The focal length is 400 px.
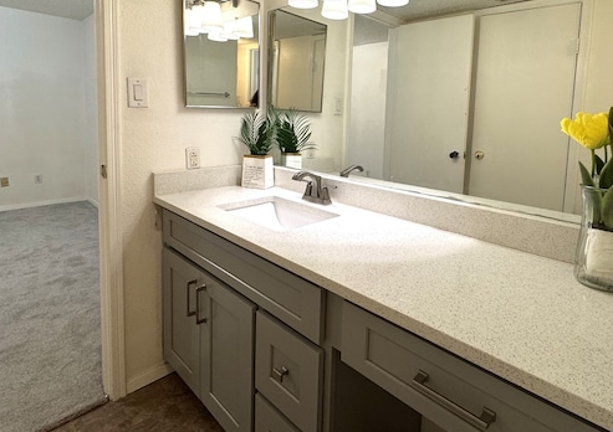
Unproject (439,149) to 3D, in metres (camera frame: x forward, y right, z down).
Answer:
(1.42, 0.47, -0.24)

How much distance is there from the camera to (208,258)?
143cm

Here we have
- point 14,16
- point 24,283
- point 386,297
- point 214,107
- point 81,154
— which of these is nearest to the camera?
point 386,297

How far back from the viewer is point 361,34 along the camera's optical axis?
165 centimetres

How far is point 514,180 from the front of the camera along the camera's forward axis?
1.23 meters

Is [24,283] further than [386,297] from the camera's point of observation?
Yes

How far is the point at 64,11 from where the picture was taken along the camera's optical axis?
14.1 ft

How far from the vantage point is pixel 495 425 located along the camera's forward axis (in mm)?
700

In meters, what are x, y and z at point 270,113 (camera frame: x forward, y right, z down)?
(2.04, -0.19, -0.53)

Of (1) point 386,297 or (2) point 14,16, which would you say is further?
(2) point 14,16

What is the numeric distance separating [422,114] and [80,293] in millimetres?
2417

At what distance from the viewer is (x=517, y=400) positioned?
2.18 ft

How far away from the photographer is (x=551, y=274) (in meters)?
0.98

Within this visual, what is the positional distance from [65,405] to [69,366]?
29cm

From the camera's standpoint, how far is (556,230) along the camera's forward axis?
1.08 metres

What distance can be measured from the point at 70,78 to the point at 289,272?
501 cm

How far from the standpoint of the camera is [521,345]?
0.67 m

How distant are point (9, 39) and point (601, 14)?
539cm

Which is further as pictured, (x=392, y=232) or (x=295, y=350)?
(x=392, y=232)

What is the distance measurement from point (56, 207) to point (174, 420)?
4.09m

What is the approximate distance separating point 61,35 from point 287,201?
455 cm

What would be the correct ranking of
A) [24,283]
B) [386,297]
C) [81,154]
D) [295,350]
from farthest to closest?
1. [81,154]
2. [24,283]
3. [295,350]
4. [386,297]

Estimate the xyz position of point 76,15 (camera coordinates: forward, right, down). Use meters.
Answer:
(4.46, -2.64, -2.30)
